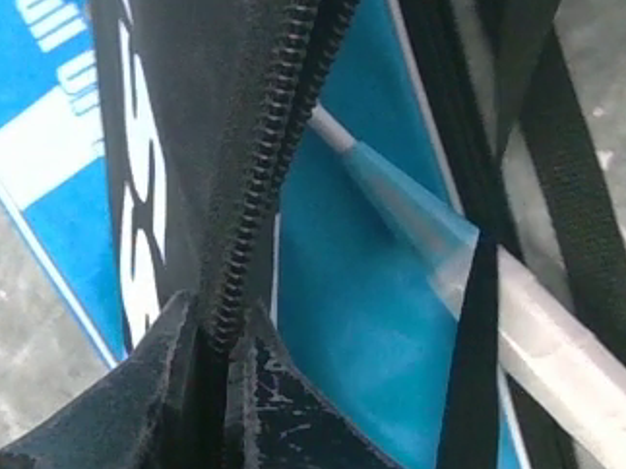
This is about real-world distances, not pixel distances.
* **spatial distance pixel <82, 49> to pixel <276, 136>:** 19.4 cm
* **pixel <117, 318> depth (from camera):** 29.3 cm
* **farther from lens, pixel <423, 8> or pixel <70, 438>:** Pixel <423, 8>
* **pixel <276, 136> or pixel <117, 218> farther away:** Pixel <117, 218>
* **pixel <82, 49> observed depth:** 27.3 cm
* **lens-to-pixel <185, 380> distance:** 10.1 cm
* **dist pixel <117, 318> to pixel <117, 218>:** 4.2 cm
